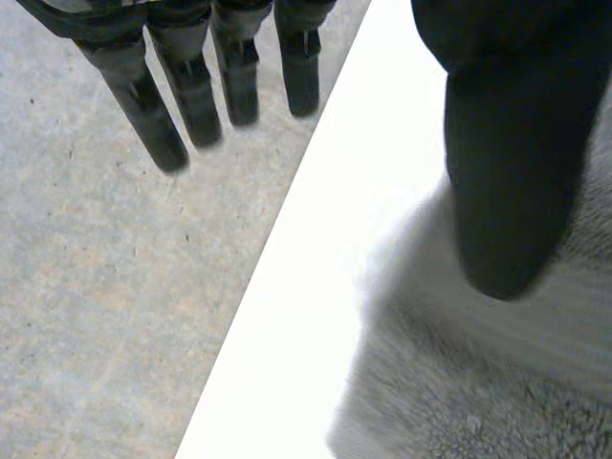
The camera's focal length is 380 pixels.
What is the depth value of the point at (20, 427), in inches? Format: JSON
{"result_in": 16.6}

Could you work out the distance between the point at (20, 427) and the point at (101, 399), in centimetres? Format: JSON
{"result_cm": 8.3}

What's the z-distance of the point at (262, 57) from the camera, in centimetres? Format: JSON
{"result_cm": 51.9}

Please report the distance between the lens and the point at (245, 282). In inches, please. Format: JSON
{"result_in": 20.3}

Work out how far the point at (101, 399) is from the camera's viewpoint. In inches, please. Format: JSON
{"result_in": 17.8}

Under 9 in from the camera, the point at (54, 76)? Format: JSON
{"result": false}

